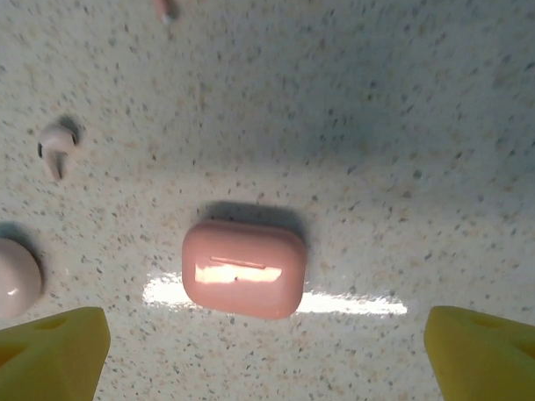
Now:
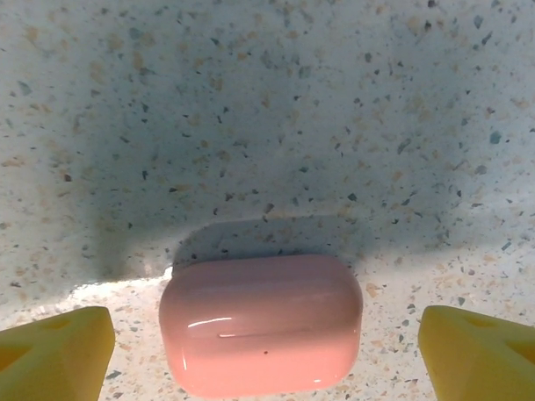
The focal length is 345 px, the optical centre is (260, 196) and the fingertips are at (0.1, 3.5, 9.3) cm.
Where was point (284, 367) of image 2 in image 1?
[245, 292]
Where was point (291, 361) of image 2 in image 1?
[250, 290]
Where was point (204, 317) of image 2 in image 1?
[204, 245]
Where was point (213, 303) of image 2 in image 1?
[212, 240]
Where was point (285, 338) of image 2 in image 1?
[248, 270]
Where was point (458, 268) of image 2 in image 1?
[389, 265]
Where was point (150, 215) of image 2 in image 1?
[193, 187]
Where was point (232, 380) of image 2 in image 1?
[213, 293]
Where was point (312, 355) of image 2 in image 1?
[264, 290]
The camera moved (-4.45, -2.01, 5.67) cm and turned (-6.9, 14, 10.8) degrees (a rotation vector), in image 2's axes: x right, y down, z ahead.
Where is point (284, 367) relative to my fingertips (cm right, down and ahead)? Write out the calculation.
Same point in image 1: (245, 292)
Lens distortion: small
Corrected for the turn = (245, 292) rotated by (6.9, -14, -10.8) degrees = (175, 260)
Parallax in x = 175 - 284 = -109 px
Pixels from centre = 175 - 260 = -85 px
Depth = (focal length * move right - pixels from centre * move ahead) / parallax = (345 * (-4.45) - (-85) * 5.67) / (-109) = (-1535.25 - (-481.95)) / (-109) = -1053.3 / (-109) = 9.7 cm
Right of the camera = (x - centre x) * depth / focal length = (284 - 260) * 9.7 / 345 = 0.7 cm
Down from the camera = (y - centre y) * depth / focal length = (367 - 196) * 9.7 / 345 = 4.8 cm
From the fingertips = (right, down, depth) - fingertips = (0.7, 4.8, 9.7) - (0.1, 3.5, 9.3) = (0.6, 1.3, 0.4) cm
Between the fingers? maybe
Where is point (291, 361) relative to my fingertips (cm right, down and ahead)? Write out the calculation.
Same point in image 1: (250, 290)
Lens distortion: small
Corrected for the turn = (250, 290) rotated by (6.9, -14, -10.8) degrees = (179, 257)
Parallax in x = 179 - 291 = -112 px
Pixels from centre = 179 - 260 = -81 px
Depth = (focal length * move right - pixels from centre * move ahead) / parallax = (345 * (-4.45) - (-81) * 5.67) / (-112) = (-1535.25 - (-459.27)) / (-112) = -1075.98 / (-112) = 9.6 cm
Right of the camera = (x - centre x) * depth / focal length = (291 - 260) * 9.6 / 345 = 0.9 cm
Down from the camera = (y - centre y) * depth / focal length = (361 - 196) * 9.6 / 345 = 4.6 cm
From the fingertips = (right, down, depth) - fingertips = (0.9, 4.6, 9.6) - (0.1, 3.5, 9.3) = (0.8, 1.1, 0.3) cm
Between the fingers? maybe
